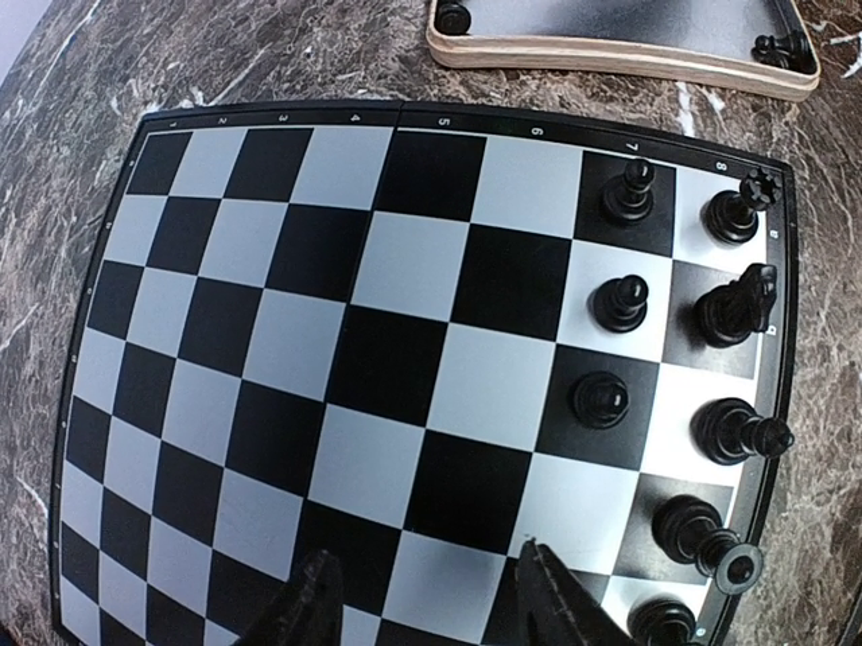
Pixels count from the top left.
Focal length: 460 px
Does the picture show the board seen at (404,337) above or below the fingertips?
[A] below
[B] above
[B]

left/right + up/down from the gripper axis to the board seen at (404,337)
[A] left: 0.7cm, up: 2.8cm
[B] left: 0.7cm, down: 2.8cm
[A]

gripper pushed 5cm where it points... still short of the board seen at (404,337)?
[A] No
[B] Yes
[B]

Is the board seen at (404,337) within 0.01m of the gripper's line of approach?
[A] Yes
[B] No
[B]

